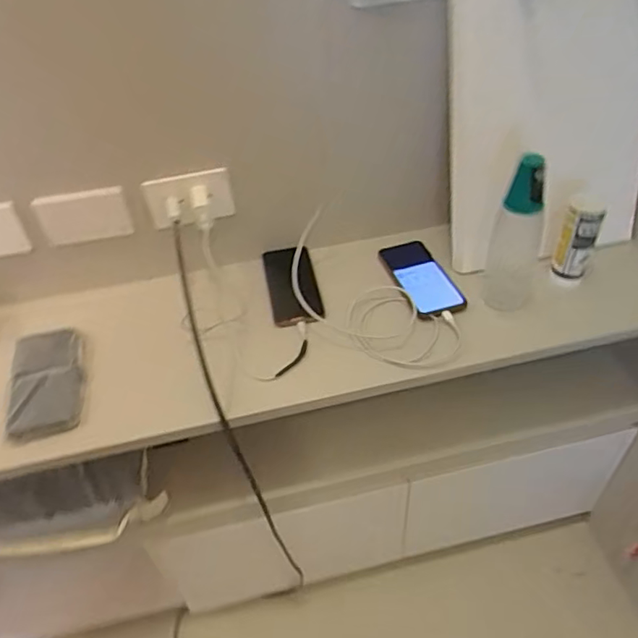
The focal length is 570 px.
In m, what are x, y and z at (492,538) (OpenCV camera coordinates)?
(0.353, 0.448, 1.160)

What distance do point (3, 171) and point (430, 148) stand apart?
648mm

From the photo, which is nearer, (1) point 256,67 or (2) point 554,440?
(1) point 256,67

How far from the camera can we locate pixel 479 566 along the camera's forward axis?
1.532m

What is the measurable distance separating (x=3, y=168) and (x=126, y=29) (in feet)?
0.837

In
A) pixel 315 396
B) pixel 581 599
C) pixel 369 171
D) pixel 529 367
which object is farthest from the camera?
pixel 581 599

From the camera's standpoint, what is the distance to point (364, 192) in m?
1.057

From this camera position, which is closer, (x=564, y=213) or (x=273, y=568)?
(x=564, y=213)

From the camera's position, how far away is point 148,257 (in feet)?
2.947

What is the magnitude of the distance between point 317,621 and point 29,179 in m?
1.395

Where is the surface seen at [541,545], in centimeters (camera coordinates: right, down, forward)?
(57.5, 58.4, 147.1)

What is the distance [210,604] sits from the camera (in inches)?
43.81

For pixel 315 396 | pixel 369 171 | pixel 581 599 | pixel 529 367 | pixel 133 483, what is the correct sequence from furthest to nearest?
pixel 581 599 > pixel 369 171 > pixel 529 367 > pixel 133 483 > pixel 315 396

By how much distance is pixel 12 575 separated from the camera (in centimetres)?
98.0

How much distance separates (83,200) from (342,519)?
2.442ft

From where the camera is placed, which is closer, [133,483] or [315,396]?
[315,396]

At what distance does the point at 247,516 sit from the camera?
0.898 meters

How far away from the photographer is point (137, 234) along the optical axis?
86.8cm

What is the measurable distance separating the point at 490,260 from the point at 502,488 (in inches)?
18.87

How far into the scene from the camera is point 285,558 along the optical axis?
1.055 m

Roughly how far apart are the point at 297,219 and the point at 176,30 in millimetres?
421

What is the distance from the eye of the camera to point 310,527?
109.5cm

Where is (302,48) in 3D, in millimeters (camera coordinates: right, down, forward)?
(-24, -378, 793)
